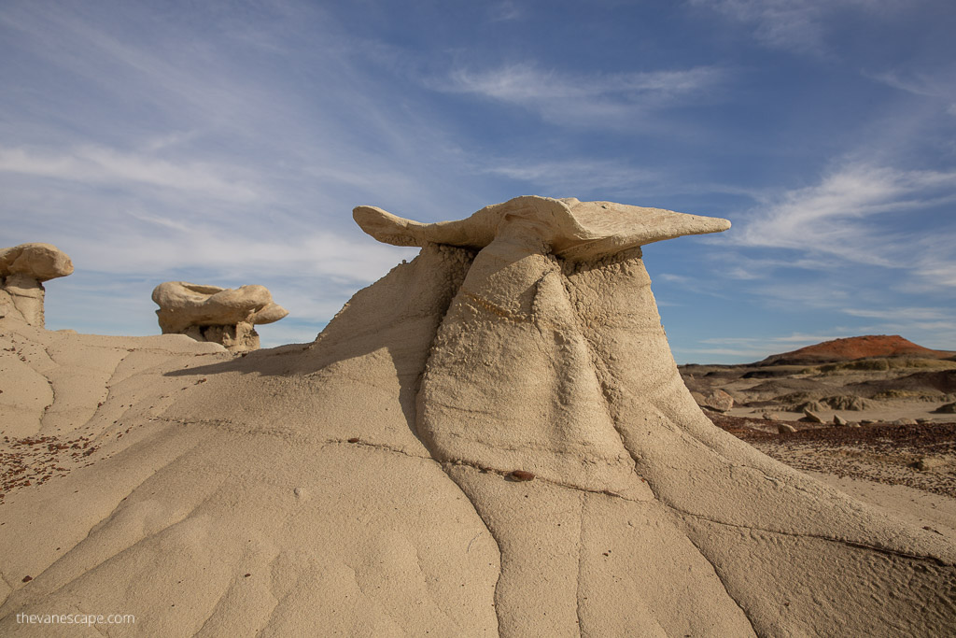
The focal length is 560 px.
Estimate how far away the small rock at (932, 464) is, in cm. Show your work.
Edge pixels: (911, 464), (948, 463)
Physical size ~ 39.7 cm
Size in pixels = sqrt((948 - 911)**2 + (464 - 463)**2) = 37 px
Depth = focal length * physical size / size in pixels = 560 * 39.7 / 37 = 600.9 cm
